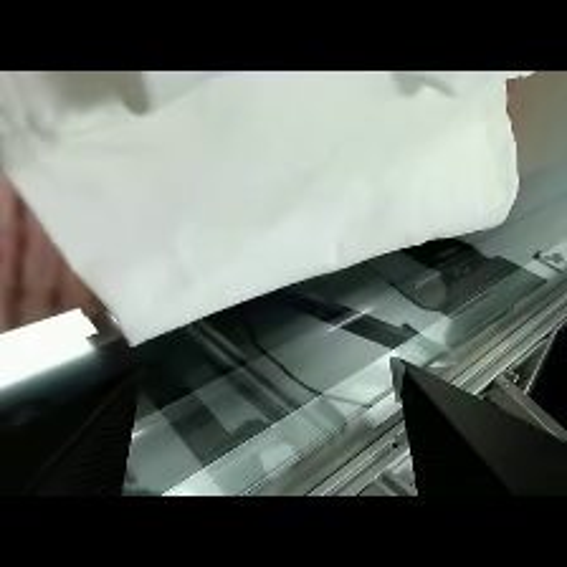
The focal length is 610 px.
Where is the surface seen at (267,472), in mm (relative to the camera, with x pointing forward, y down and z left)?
(319, 94, -1)

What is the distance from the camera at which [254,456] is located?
29.9cm

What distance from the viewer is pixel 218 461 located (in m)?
0.279

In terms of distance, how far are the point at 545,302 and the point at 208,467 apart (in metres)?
0.438

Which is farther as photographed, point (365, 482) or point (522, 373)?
point (522, 373)

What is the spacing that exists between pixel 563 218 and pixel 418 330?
210mm

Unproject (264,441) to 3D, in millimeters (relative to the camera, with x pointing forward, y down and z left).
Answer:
(299, 73, 0)

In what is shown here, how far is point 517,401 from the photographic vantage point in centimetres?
49.4

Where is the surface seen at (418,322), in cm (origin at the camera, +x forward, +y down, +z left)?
(36.6, 1.8, -9.3)

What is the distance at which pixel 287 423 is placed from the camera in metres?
0.307

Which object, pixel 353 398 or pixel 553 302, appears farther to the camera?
pixel 553 302

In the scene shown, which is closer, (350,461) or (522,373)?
(350,461)

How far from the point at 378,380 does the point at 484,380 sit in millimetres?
175

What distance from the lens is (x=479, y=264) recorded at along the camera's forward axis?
0.406 metres

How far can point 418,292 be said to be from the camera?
0.356 meters

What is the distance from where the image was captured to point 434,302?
0.374 metres

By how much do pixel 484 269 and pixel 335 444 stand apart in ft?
0.520

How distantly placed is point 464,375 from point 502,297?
0.074 m

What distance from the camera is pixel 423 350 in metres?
0.391

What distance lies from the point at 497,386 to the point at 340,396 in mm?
228

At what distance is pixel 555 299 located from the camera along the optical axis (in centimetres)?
60.4
